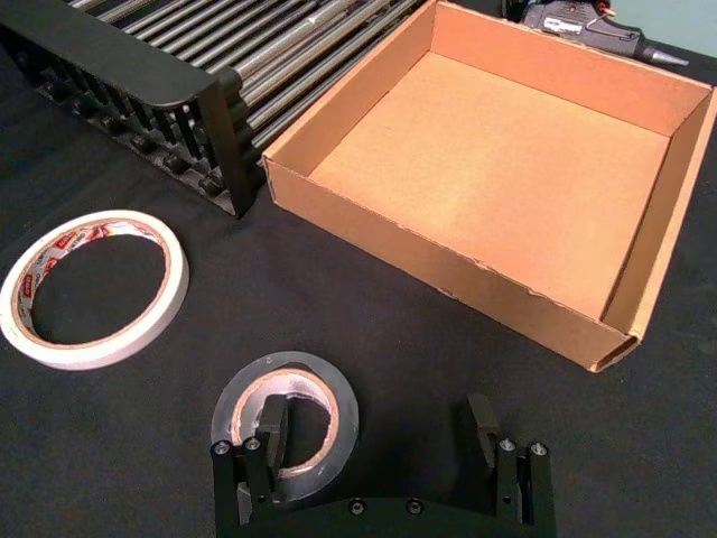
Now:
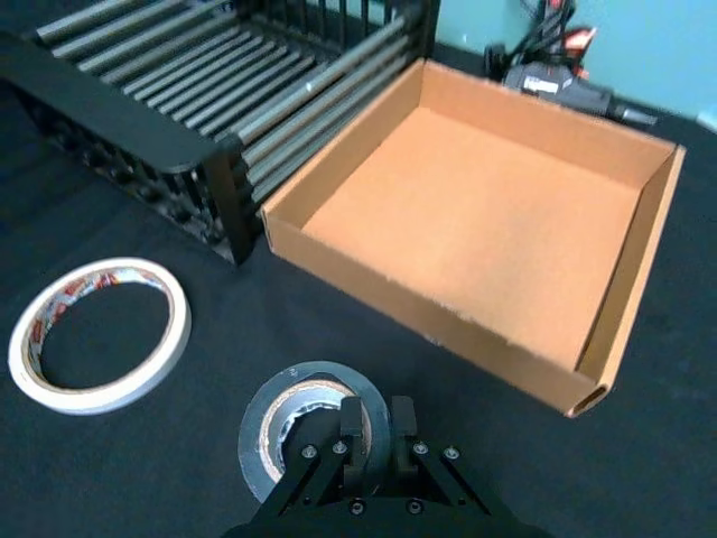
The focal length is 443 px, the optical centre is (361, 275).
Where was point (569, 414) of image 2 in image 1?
[592, 369]
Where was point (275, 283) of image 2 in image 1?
[277, 235]
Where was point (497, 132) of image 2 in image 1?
[515, 78]
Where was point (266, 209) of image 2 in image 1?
[267, 154]
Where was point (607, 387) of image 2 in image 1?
[638, 337]
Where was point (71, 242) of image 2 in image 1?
[62, 195]
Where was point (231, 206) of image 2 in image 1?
[230, 152]
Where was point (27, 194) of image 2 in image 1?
[15, 146]
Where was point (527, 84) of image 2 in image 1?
[547, 25]
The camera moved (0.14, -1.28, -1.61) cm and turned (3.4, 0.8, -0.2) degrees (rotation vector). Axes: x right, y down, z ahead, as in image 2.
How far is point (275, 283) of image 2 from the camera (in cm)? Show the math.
In image 1: (277, 235)
Lens distortion: small
With the camera's turn undone = (277, 235) rotated by (-3.4, -0.8, 0.2) degrees = (271, 261)
Disparity in y = 261 − 283 = -22 px
Pixels from centre = 261 − 275 = -14 px
Depth = (focal length × move down − pixels from centre × move ahead) ÷ disparity = (443 × (-1.28) − (-14) × (-1.61)) ÷ (-22) = (-567.04 − 22.54) ÷ (-22) = -589.58 ÷ (-22) = 26.8 cm
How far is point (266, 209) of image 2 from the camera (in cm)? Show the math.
In image 1: (267, 154)
Lens distortion: small
With the camera's turn undone = (267, 154) rotated by (-3.4, -0.8, 0.2) degrees = (262, 181)
Disparity in y = 181 − 209 = -28 px
Pixels from centre = 181 − 275 = -94 px
Depth = (focal length × move down − pixels from centre × move ahead) ÷ disparity = (443 × (-1.28) − (-94) × (-1.61)) ÷ (-28) = (-567.04 − 151.34) ÷ (-28) = -718.38 ÷ (-28) = 25.7 cm
